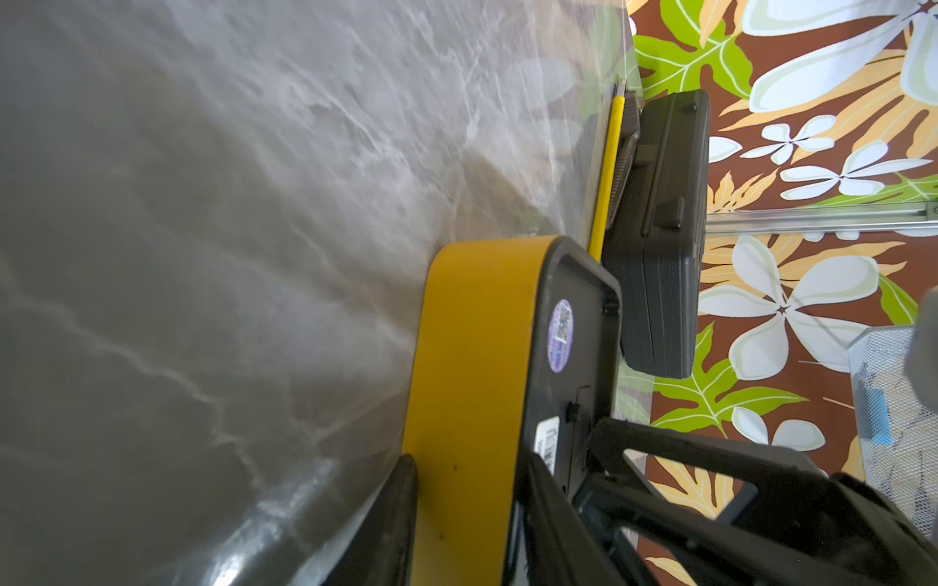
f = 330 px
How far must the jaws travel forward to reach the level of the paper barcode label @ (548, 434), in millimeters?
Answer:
Around 15 mm to go.
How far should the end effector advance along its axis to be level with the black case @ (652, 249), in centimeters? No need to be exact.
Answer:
Approx. 17 cm.
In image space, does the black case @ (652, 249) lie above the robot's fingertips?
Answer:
Yes.
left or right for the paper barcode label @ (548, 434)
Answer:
Right, that's it.
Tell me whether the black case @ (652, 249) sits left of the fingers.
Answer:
no
